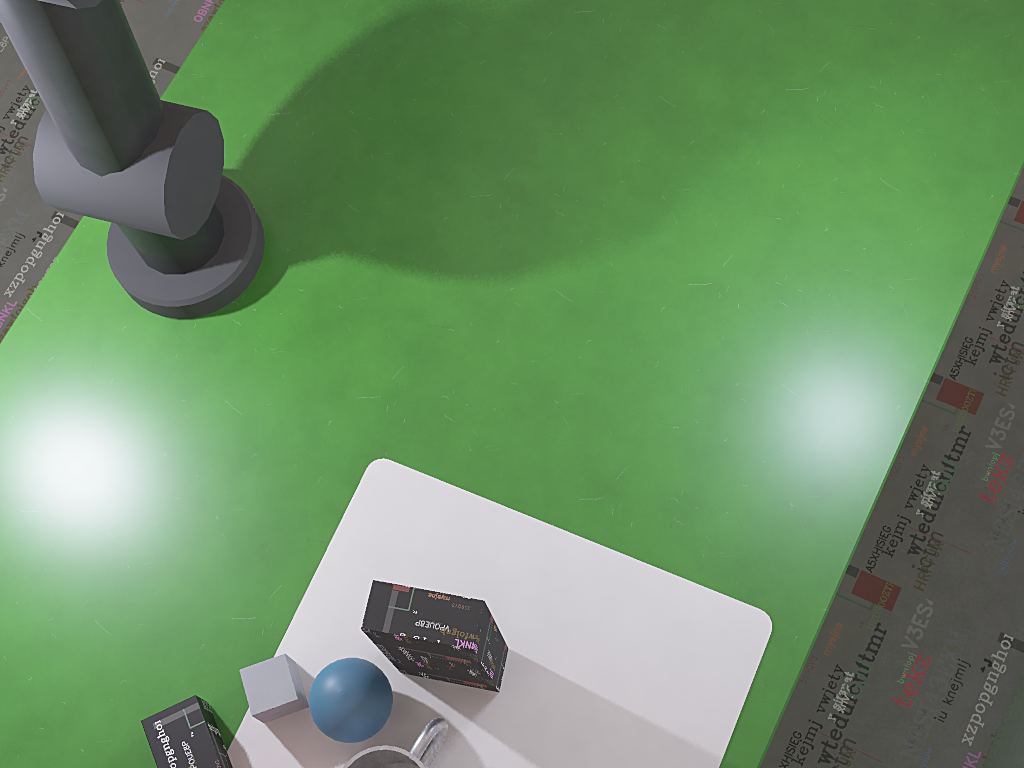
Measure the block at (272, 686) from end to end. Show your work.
Actual span ≈ 4.6 cm
Edge pixels: (265, 660), (281, 716)
Span in pixels = √((281 - 265)² + (716 - 660)²) = 58 px
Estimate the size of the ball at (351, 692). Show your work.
Actual span ≈ 6.4 cm
Edge pixels: (351, 658), (351, 742)
Span in pixels = 742 - 658 = 84 px
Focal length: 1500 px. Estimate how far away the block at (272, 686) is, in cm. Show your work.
Distance from the camera = focal length × actual span / span in pixels = 1500 × 4.6 / 58 = 119.0 cm
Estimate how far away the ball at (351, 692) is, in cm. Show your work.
Distance from the camera = focal length × actual span / span in pixels = 1500 × 6.4 / 84 = 114.3 cm
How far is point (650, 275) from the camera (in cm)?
133.7
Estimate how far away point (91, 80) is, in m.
1.090
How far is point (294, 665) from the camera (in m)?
1.226
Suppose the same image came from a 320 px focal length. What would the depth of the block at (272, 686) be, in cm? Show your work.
Distance from the camera = focal length × actual span / span in pixels = 320 × 4.6 / 58 = 25.4 cm
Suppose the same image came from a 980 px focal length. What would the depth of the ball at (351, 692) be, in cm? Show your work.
Distance from the camera = focal length × actual span / span in pixels = 980 × 6.4 / 84 = 74.7 cm
